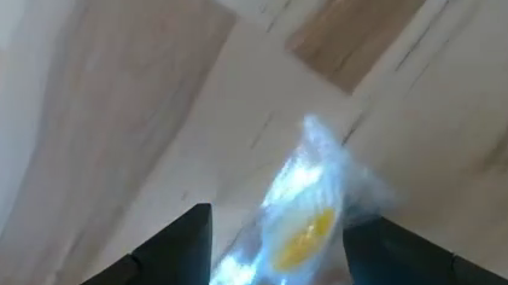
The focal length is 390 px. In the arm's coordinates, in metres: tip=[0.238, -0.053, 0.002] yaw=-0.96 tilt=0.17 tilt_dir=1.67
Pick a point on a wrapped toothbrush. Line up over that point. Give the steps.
Wrapped toothbrush: at (309, 195)
Going straight down, the gripper lands at: (277, 211)
Error right in the image ≈ 0.009 m
Error up in the image ≈ 0.006 m
Image right, in the arm's axes = (cos(yaw), sin(yaw)) = (cos(-0.96), sin(-0.96)) = (0.574, -0.819)
Image up, in the arm's axes = (-sin(yaw), cos(yaw)) = (0.819, 0.574)
Move = error right × image right + error up × image up = 0.009 × (0.574, -0.819) + 0.006 × (0.819, 0.574) = (0.010, -0.004) m
Target = tip + move = (0.238, -0.053) + (0.010, -0.004) = (0.248, -0.057) m
Distance to move = √(0.010² + (-0.004)²) = 0.011 m
Lined up before the move (within 0.02 m)? 0.011 < 0.02, so yes
